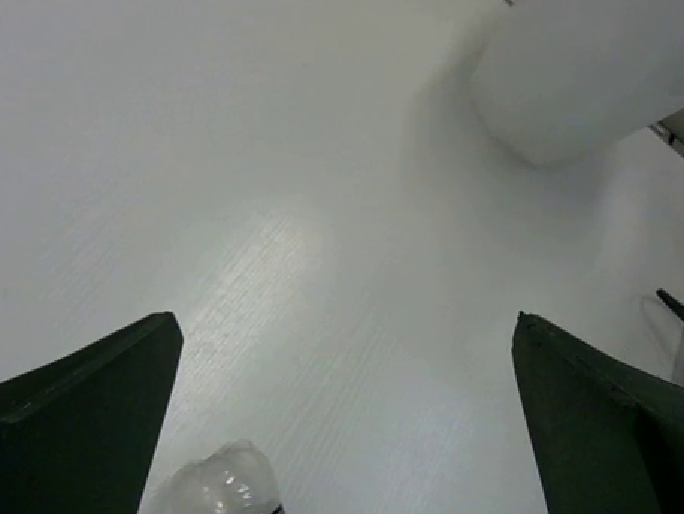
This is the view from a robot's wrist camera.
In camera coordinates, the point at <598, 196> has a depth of 24.7 inches.
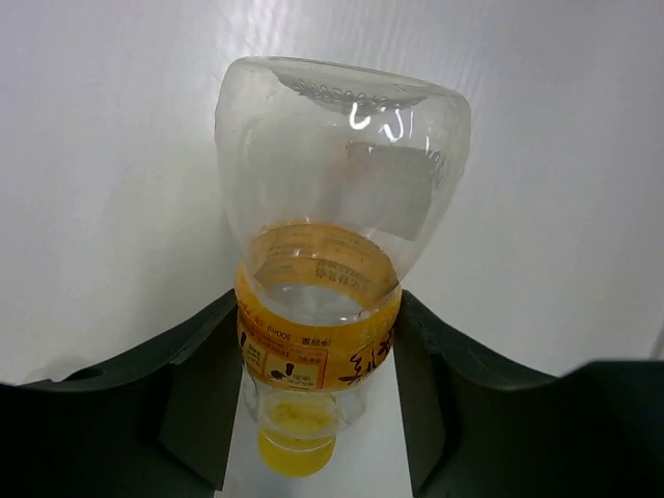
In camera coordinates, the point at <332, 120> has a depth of 7.4 inches.
